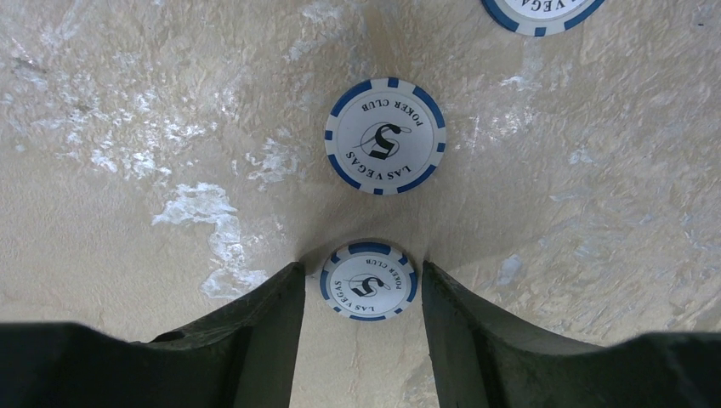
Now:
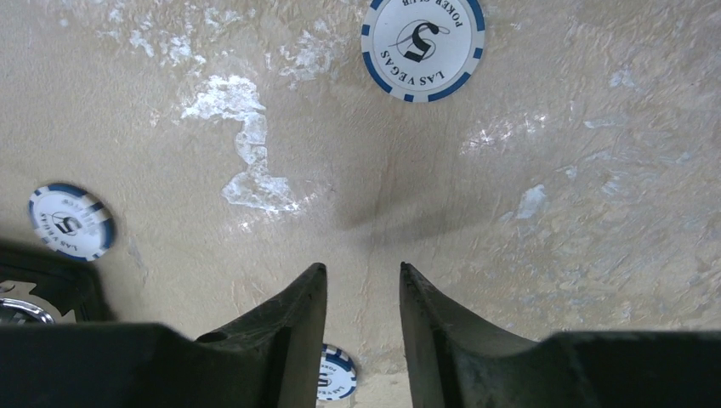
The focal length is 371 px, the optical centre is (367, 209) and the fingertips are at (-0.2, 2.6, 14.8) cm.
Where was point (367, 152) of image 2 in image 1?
[343, 241]
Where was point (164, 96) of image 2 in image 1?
[132, 207]
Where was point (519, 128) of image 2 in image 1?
[489, 207]
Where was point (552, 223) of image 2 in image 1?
[530, 286]
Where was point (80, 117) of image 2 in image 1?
[45, 232]
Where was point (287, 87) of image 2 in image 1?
[257, 189]
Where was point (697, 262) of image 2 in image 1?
[672, 307]
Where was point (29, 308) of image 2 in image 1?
out of view
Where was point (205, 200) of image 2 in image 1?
[184, 297]
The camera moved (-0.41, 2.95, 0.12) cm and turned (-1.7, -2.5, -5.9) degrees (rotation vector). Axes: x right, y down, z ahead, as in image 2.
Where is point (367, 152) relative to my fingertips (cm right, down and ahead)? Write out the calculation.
In image 1: (343, 241)
Lens distortion: small
Corrected for the turn = (343, 241) rotated by (1.7, 2.5, 5.9) degrees = (357, 228)
Shift in y = 228 - 152 = 76 px
Pixels from centre = 228 - 209 = 19 px
Depth = (focal length * move down - pixels from centre * move ahead) / shift = (371 * 2.95 - 19 * 0.12) / 76 = (1094.45 - 2.28) / 76 = 1092.17 / 76 = 14.4 cm
Right of the camera = (x - centre x) * depth / focal length = (367 - 367) * 14.4 / 371 = 0.0 cm
Down from the camera = (y - centre y) * depth / focal length = (152 - 209) * 14.4 / 371 = -2.2 cm
Offset = (right, down, depth) - fingertips = (0.0, -2.2, 14.4) - (-0.2, 2.6, 14.8) = (0.2, -4.8, -0.4) cm
If I closed now, would that point be between the fingertips? no
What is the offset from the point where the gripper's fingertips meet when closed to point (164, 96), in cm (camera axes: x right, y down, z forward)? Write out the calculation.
In image 1: (132, 207)
Lens distortion: small
Corrected for the turn = (132, 207) rotated by (1.7, 2.5, 5.9) degrees = (156, 173)
Shift in y = 173 - 96 = 77 px
Pixels from centre = 173 - 209 = -36 px
Depth = (focal length * move down - pixels from centre * move ahead) / shift = (371 * 2.95 - (-36) * 0.12) / 77 = (1094.45 - (-4.32)) / 77 = 1098.77 / 77 = 14.3 cm
Right of the camera ≈ -8.0 cm
Down from the camera ≈ -4.4 cm
Offset = (right, down, depth) - fingertips = (-8.0, -4.4, 14.3) - (-0.2, 2.6, 14.8) = (-7.8, -7.0, -0.5) cm
If I closed now, would that point be between the fingertips? no
